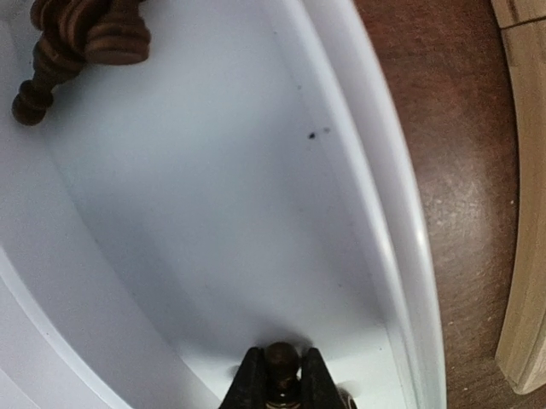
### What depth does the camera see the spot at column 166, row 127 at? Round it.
7 cm

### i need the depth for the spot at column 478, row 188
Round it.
7 cm

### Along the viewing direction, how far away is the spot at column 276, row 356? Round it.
9 cm

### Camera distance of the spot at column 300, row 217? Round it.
7 cm

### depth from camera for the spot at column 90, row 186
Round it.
7 cm

